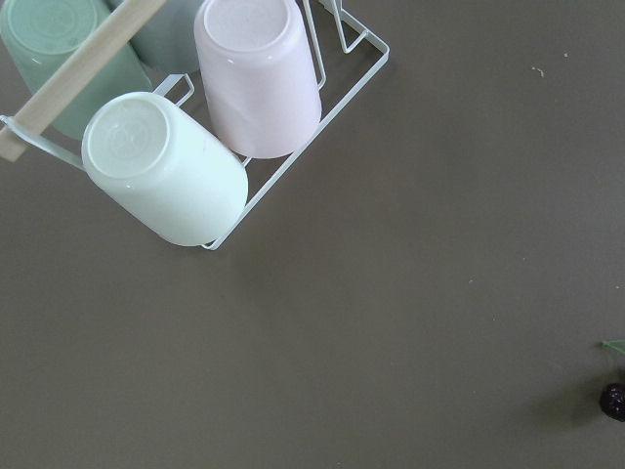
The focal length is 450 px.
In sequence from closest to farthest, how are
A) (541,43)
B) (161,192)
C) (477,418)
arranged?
(161,192), (477,418), (541,43)

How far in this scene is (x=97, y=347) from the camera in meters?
0.378

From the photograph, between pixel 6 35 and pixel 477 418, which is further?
pixel 477 418

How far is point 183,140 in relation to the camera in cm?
23.0

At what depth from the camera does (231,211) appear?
0.281m

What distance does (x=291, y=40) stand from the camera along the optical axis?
230 mm

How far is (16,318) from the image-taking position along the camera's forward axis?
385mm

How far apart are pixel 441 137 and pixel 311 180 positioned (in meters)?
0.115

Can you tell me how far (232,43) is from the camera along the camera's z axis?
228 mm

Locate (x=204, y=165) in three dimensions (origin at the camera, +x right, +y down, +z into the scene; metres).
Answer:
(-0.059, -0.039, 0.247)

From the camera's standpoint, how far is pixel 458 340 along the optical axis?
360mm

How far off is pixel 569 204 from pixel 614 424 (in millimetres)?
172

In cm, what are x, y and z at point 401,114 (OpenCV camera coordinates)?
(7.5, -10.3, 38.3)

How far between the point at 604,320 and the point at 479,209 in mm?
128

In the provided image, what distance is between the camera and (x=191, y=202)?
0.250 metres

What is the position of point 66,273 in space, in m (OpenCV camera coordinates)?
(-0.210, 0.031, 0.387)

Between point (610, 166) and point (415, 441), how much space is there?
0.886 feet

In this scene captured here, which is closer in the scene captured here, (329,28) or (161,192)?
(161,192)

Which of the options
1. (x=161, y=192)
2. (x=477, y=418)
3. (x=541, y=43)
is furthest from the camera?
(x=541, y=43)

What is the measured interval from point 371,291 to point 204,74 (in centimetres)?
20.9

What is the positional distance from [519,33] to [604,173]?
13.7 centimetres

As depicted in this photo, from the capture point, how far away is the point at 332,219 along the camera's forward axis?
377mm

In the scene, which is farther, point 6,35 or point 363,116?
point 363,116
